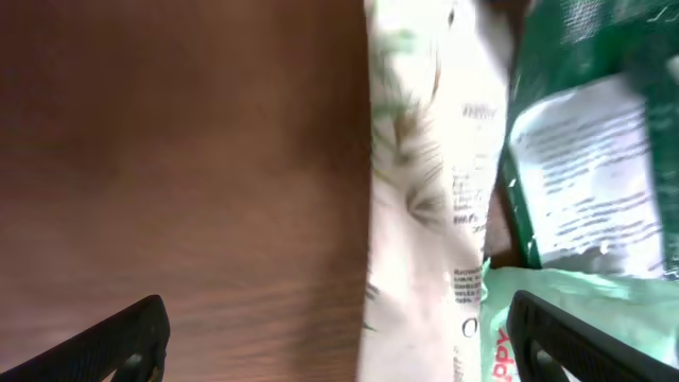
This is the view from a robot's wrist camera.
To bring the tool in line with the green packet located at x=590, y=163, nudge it right.
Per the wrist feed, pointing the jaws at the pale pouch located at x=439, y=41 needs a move up.
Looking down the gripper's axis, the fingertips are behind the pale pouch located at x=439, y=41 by 5 centimeters.
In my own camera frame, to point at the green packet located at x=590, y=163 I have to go up.
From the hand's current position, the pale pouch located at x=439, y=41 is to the right.
